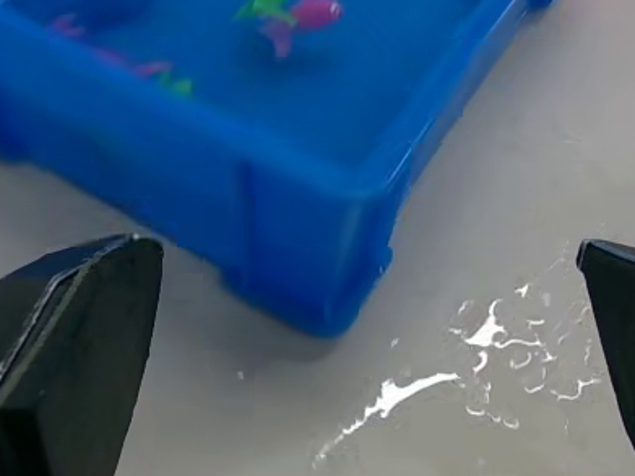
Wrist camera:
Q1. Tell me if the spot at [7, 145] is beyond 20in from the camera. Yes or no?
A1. no

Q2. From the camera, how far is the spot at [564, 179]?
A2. about 28.0cm

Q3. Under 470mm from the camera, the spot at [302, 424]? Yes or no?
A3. yes

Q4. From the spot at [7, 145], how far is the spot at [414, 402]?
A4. about 17.4cm

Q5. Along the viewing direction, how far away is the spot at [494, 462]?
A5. about 20.1cm

